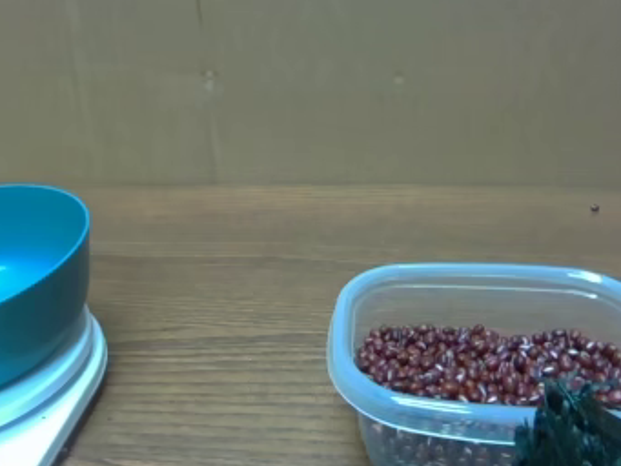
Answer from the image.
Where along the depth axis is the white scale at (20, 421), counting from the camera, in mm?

316

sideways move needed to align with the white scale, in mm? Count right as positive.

-123

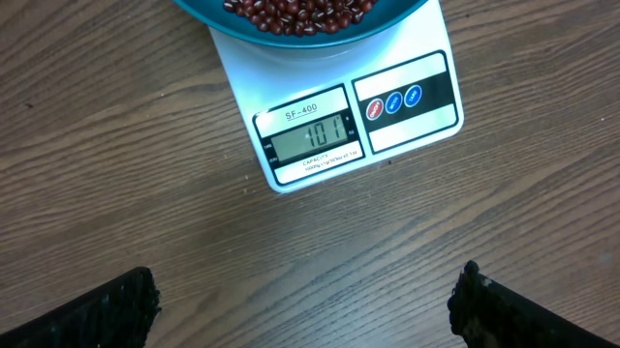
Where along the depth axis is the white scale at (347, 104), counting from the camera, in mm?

222

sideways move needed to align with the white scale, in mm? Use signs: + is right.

26

